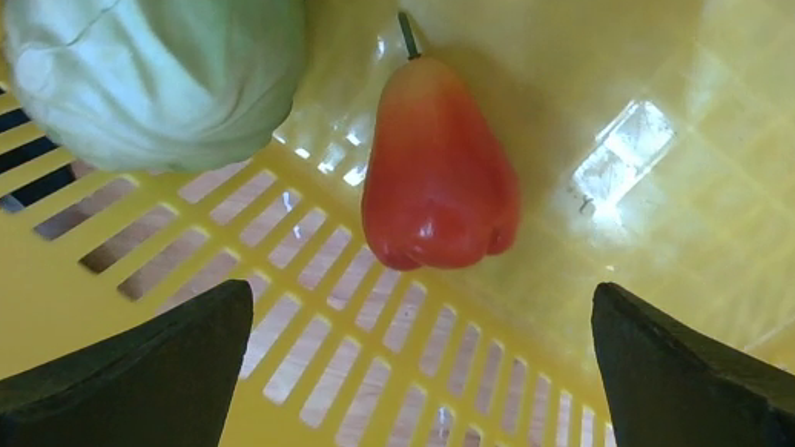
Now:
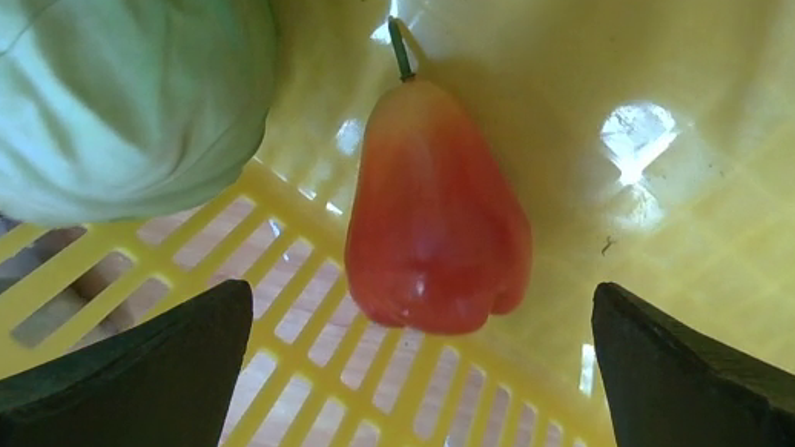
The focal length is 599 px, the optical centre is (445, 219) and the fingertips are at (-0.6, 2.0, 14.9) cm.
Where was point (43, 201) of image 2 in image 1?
[124, 137]
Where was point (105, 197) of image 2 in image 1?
[174, 135]
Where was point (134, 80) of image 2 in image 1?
[206, 35]
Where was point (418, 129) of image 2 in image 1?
[426, 95]
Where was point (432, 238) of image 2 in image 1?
[439, 185]
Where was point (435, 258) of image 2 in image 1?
[441, 202]
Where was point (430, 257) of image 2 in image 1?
[437, 201]
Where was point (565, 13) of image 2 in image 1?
[544, 2]
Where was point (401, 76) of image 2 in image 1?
[409, 56]
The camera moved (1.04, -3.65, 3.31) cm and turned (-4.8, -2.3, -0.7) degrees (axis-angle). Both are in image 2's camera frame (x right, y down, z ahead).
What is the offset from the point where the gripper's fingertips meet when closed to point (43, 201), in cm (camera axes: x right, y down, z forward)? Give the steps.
Same point in image 1: (124, 137)
Lens distortion: small
Corrected for the turn = (124, 137) rotated by (4.8, 2.3, 0.7) degrees = (151, 84)
Shift in y = 84 - 201 = -117 px
Pixels from centre = 84 - 219 = -135 px
Depth = (focal length * move down - pixels from centre * move ahead) / shift = (599 * (-3.65) - (-135) * 3.31) / (-117) = (-2186.35 - (-446.85)) / (-117) = -1739.5 / (-117) = 14.9 cm
Right of the camera = (x - centre x) * depth / focal length = (43 - 445) * 14.9 / 599 = -10.0 cm
Down from the camera = (y - centre y) * depth / focal length = (201 - 219) * 14.9 / 599 = -0.4 cm
Offset = (right, down, depth) - fingertips = (-10.0, -0.4, 14.9) - (-0.6, 2.0, 14.9) = (-9.4, -2.4, 0.0) cm
Between the fingers? no
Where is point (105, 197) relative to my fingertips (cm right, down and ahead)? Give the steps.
Same point in image 1: (174, 135)
Lens distortion: small
Corrected for the turn = (174, 135) rotated by (4.8, 2.3, 0.7) degrees = (200, 82)
Shift in y = 82 - 197 = -115 px
Pixels from centre = 82 - 219 = -137 px
Depth = (focal length * move down - pixels from centre * move ahead) / shift = (599 * (-3.65) - (-137) * 3.31) / (-115) = (-2186.35 - (-453.47)) / (-115) = -1732.88 / (-115) = 15.1 cm
Right of the camera = (x - centre x) * depth / focal length = (105 - 445) * 15.1 / 599 = -8.6 cm
Down from the camera = (y - centre y) * depth / focal length = (197 - 219) * 15.1 / 599 = -0.6 cm
Offset = (right, down, depth) - fingertips = (-8.6, -0.6, 15.1) - (-0.6, 2.0, 14.9) = (-8.0, -2.6, 0.2) cm
Between the fingers? no
